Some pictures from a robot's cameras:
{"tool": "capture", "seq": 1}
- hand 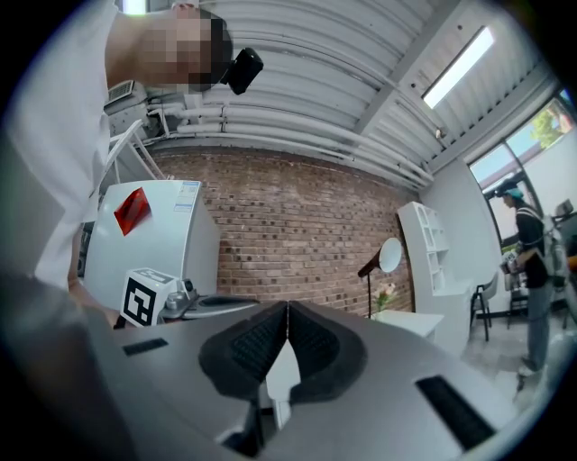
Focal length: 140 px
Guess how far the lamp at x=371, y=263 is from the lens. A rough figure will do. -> 0.6 m
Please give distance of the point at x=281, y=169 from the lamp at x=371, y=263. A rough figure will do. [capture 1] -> 1.2 m
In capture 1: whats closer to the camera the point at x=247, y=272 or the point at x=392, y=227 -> the point at x=247, y=272
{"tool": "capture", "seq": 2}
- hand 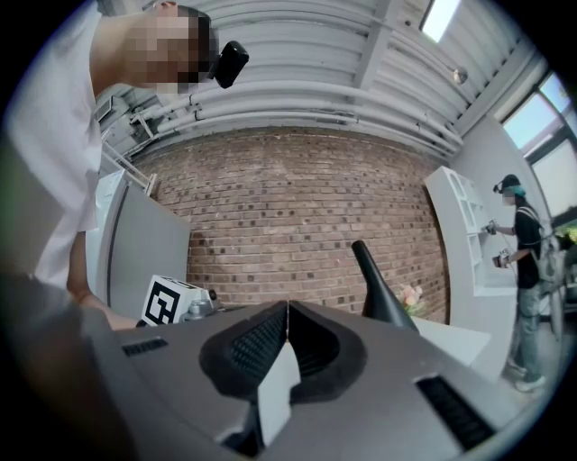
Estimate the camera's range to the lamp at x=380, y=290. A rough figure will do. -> 0.3 m
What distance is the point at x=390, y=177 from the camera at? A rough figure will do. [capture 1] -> 1.9 m
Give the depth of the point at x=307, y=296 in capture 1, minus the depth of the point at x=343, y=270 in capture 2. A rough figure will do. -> 0.2 m
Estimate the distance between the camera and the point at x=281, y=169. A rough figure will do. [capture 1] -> 1.3 m
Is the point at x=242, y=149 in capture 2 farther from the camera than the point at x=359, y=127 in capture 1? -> no
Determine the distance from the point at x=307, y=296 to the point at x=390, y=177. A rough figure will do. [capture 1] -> 2.3 m
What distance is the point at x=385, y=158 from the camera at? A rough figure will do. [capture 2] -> 1.1 m
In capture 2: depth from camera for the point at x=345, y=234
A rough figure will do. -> 0.9 m
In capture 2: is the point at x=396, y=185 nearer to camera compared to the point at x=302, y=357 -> no
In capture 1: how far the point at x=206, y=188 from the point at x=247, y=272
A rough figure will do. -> 0.8 m
